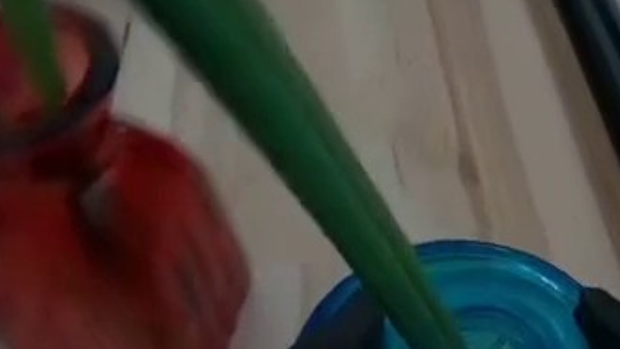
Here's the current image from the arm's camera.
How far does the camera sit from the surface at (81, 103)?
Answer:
I'd estimate 105 millimeters.
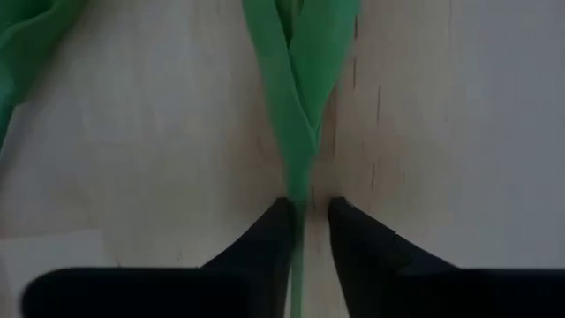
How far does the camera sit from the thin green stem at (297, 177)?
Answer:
I'd estimate 94 millimeters.
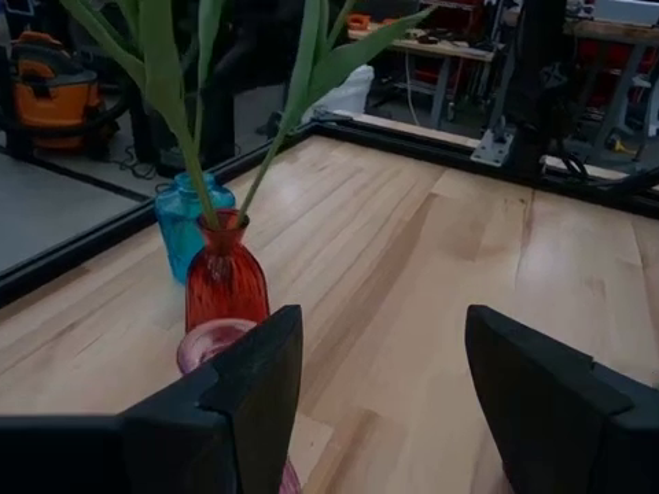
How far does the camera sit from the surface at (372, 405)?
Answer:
I'd estimate 323 millimeters.
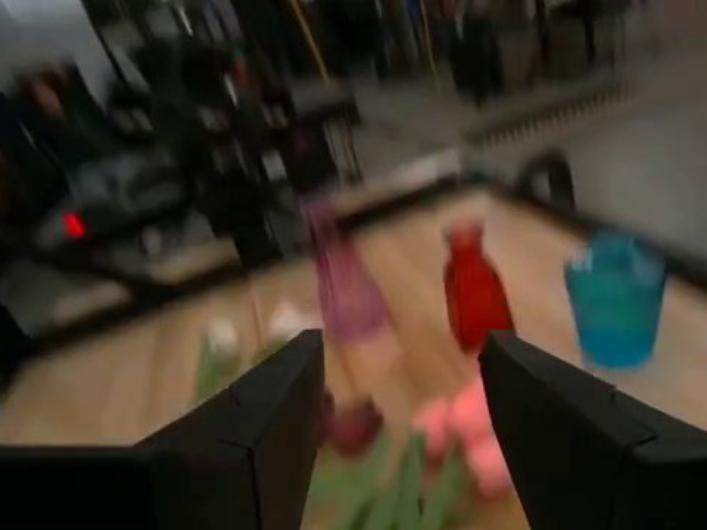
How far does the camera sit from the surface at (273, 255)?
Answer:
I'd estimate 713 millimeters.
